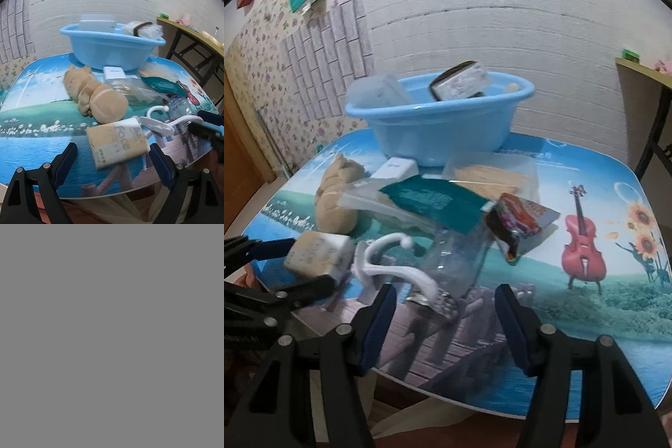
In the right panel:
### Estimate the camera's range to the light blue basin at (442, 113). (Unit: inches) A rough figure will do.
7 in

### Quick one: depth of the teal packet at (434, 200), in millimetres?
152 mm

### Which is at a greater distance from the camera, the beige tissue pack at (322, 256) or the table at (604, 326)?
The beige tissue pack

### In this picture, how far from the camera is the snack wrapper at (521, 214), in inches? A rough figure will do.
6 in

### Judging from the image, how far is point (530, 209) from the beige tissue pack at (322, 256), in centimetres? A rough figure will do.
18 cm

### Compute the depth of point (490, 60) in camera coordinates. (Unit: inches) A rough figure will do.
22 in

